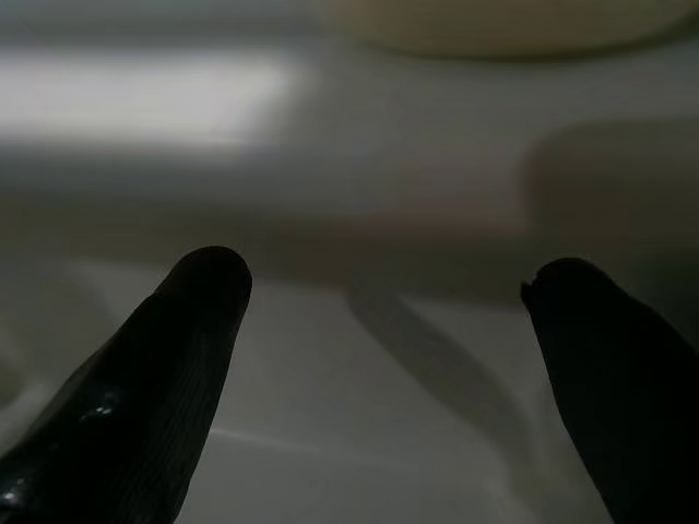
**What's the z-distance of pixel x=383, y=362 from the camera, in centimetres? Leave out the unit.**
17.2

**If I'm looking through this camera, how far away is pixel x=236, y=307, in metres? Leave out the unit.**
0.091

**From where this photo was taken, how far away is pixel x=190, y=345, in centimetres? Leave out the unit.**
7.0

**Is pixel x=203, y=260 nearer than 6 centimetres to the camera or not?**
No.

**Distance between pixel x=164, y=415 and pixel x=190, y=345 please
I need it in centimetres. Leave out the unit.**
1.2

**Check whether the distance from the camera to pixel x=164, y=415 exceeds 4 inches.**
No.

